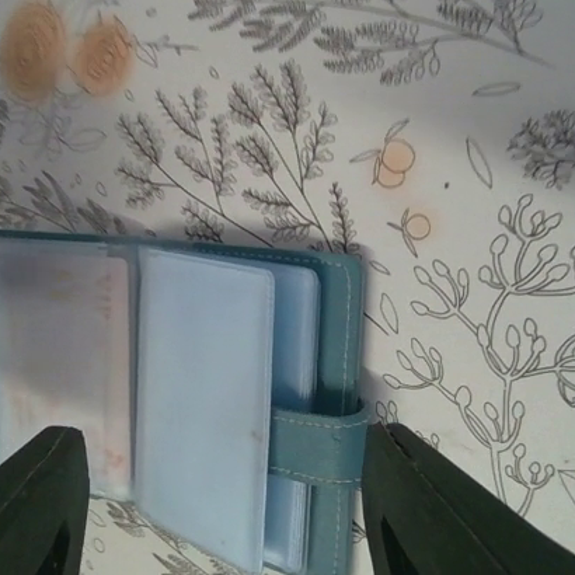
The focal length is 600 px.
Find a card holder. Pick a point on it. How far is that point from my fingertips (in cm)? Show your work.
Where the fingertips would meet: pixel (232, 458), depth ≈ 9.5 cm
Card holder: pixel (198, 377), depth ≈ 19.2 cm
Ahead = object depth - fingertip depth = 19.2 - 9.5 = 9.7 cm
Right of the fingertips ≈ -0.9 cm
Down from the fingertips ≈ 0.9 cm
Straight-line distance = √(ahead² + right² + down²) = √(9.7² + (-0.9)² + 0.9²) = 9.8 cm
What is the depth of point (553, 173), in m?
0.147
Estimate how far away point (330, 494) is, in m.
0.176
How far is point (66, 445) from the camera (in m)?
0.086
